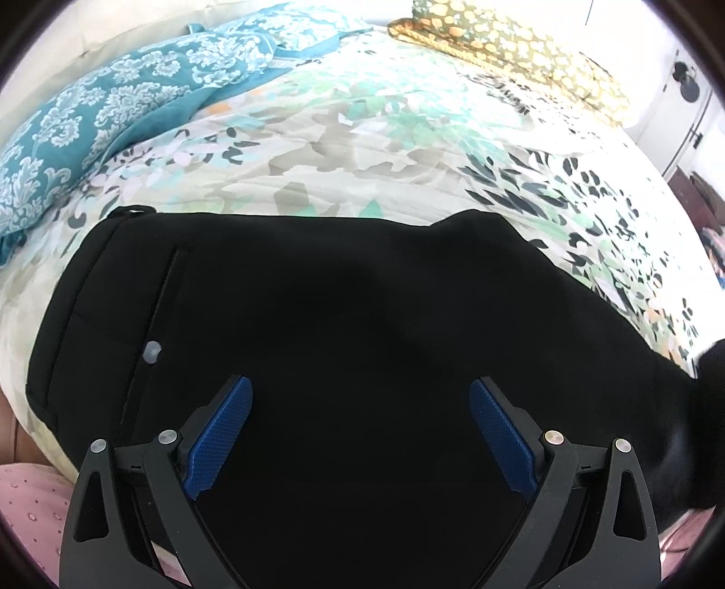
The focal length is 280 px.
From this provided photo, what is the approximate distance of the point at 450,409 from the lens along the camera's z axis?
0.128 m

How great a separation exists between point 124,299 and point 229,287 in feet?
0.220

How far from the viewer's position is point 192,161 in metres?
0.248

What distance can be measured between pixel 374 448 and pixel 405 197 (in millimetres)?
200

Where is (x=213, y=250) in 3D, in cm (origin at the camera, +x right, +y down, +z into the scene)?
(-7.9, -2.7, 13.6)

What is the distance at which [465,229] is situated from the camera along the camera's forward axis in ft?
0.563

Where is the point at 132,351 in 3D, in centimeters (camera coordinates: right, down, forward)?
(-11.8, 2.6, 10.9)

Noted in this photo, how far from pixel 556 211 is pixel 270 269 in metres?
0.324

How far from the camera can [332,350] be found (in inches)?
5.31

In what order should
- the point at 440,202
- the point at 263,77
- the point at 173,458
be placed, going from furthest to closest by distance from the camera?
the point at 263,77 → the point at 440,202 → the point at 173,458

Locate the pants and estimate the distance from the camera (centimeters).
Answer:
(340, 317), 14.2 centimeters

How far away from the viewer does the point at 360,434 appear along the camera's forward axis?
0.118 m

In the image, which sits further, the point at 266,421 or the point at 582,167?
the point at 582,167

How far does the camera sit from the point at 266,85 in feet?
1.214

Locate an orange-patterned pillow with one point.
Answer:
[508,50]

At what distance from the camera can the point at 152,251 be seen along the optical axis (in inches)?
5.00

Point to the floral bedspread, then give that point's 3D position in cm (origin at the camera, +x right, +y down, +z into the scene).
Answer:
[385,136], at (3.2, -19.6, 29.3)

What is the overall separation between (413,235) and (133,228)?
180mm

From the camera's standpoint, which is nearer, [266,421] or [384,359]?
[266,421]

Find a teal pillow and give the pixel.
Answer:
(113, 104)

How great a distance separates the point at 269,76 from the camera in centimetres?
39.4
